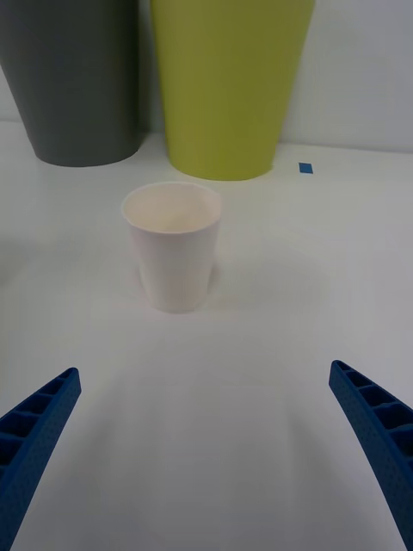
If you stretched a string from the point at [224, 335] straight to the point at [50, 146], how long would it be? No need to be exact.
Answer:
Approx. 374 mm.
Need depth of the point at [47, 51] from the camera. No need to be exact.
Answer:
Approx. 363 mm.
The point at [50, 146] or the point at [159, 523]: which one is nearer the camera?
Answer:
The point at [159, 523].
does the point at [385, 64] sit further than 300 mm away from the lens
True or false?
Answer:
True.
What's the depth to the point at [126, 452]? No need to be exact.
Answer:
Approx. 186 mm.
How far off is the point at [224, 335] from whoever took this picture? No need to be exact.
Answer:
Approx. 253 mm.
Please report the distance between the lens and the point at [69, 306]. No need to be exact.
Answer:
Approx. 269 mm.
